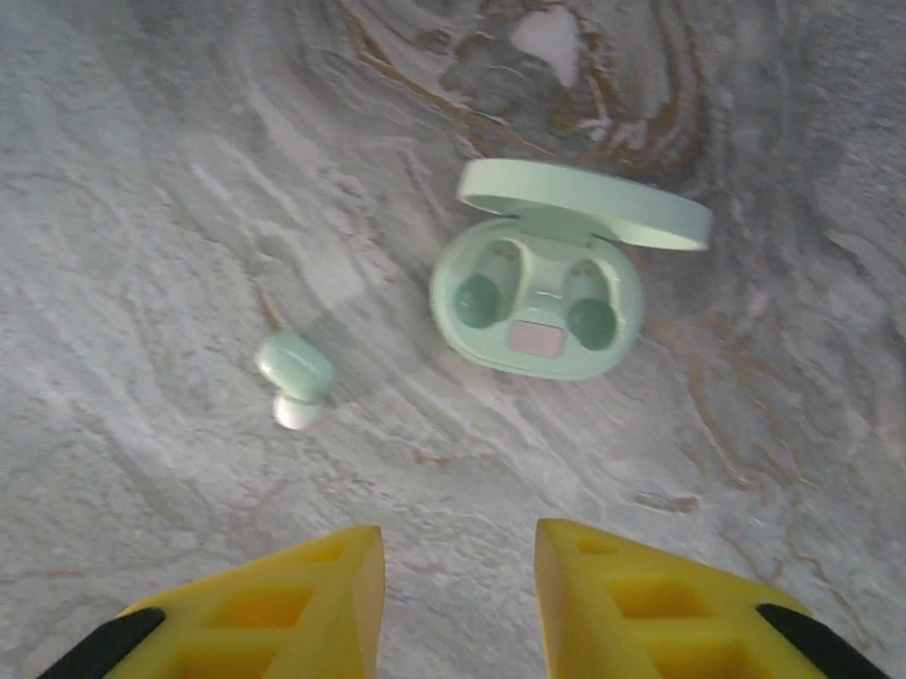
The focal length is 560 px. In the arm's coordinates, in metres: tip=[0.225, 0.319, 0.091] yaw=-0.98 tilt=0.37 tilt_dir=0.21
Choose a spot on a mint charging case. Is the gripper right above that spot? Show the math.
Mint charging case: at (535, 296)
Where the gripper would land: (423, 435)
Error right in the picture ≈ 0.029 m
Error up in the picture ≈ 0.042 m
Picture right, in the arm's axes = (cos(yaw), sin(yaw)) = (cos(-0.98), sin(-0.98)) = (0.557, -0.830)
Picture up, in the arm's axes = (-sin(yaw), cos(yaw)) = (0.830, 0.557)
Move = error right × picture right + error up × picture up = 0.029 × (0.557, -0.830) + 0.042 × (0.830, 0.557) = (0.051, -0.001) m
New position = tip + move = (0.225, 0.319) + (0.051, -0.001) = (0.276, 0.318) m
Length of the move = √(0.051² + (-0.001)²) = 0.051 m
Lined up (within 0.02 m)? 0.051 ≥ 0.02, so no
